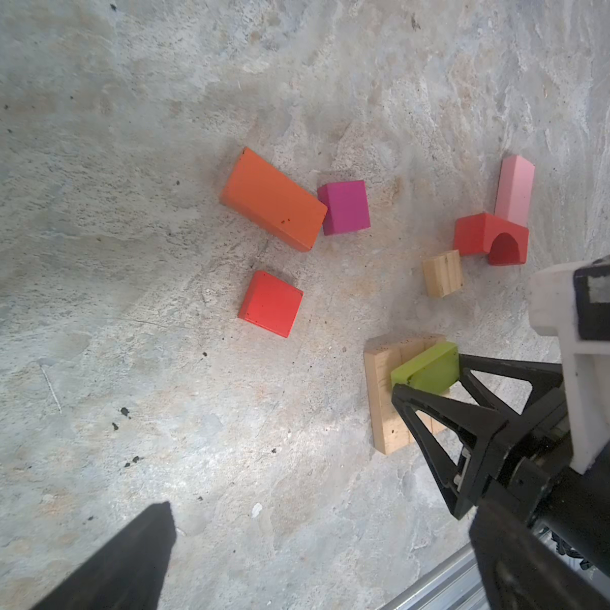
**Left or right: which way does the small tan block at [440, 268] travel to reach the red cube at [271, 303] in this shot?
1: left
2: right**
1

**If the fingers spread to 20 mm, is the small tan block at [440, 268] too wide for them?
1: No
2: Yes**
2

**In the picture, is the pink brick at [515, 187] further left or further right than the orange brick at [261, 193]?
1: right
2: left**
1

**To bring the magenta cube at [342, 195] to the pink brick at [515, 187], should the robot move it toward the left or the right side of the image?
1: left
2: right**
2

**If the robot picked up the pink brick at [515, 187] and set it down at the red cube at [271, 303], would the object move farther from the camera or closer to the camera?
1: farther
2: closer**
2

**can you tell me if the pink brick at [515, 187] is down or up from the red cube at [271, 303] in the picture?
1: up
2: down**
1

**Is a finger opening of 20 mm too small for the orange brick at [261, 193]?
1: No
2: Yes**
2

**If a person carried the pink brick at [515, 187] to the orange brick at [261, 193], would they be moving it farther from the camera or closer to the camera?
1: closer
2: farther**
1

